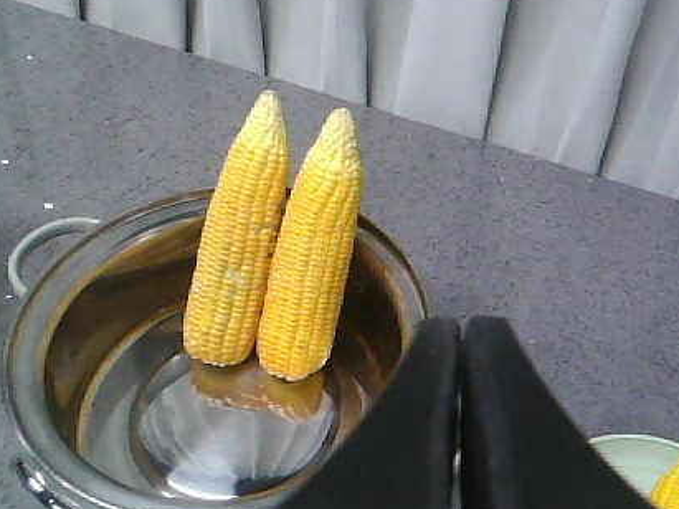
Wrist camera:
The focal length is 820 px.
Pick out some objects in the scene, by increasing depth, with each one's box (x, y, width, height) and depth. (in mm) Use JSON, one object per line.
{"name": "yellow corn cob", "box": [258, 109, 105, 271], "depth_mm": 509}
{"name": "yellow corn cob", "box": [183, 91, 106, 274], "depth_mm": 512}

